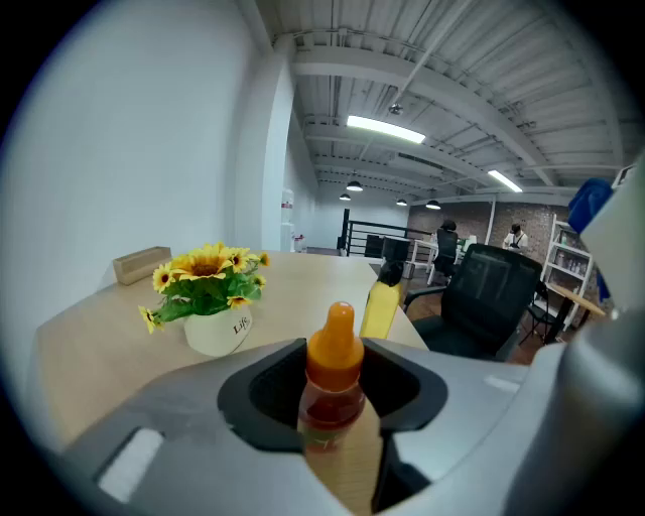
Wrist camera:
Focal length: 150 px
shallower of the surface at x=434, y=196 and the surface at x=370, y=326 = the surface at x=370, y=326
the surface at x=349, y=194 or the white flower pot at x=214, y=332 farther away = the surface at x=349, y=194
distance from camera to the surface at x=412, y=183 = 4.69 m
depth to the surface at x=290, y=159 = 2.40 m
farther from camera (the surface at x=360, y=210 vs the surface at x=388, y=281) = the surface at x=360, y=210
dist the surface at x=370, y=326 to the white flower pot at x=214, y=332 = 0.22 m
